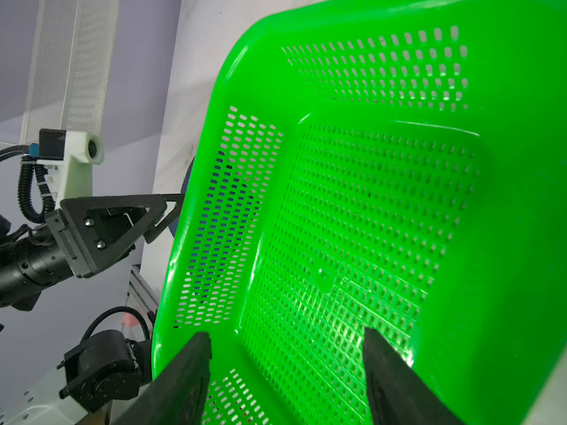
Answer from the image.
camera proximity the spot at x=276, y=406 vs the spot at x=79, y=265: the spot at x=79, y=265
the spot at x=479, y=176 ↔ the empty green basket at x=219, y=92 distance: 22 centimeters
camera depth of the empty green basket at x=219, y=92: 22 centimeters
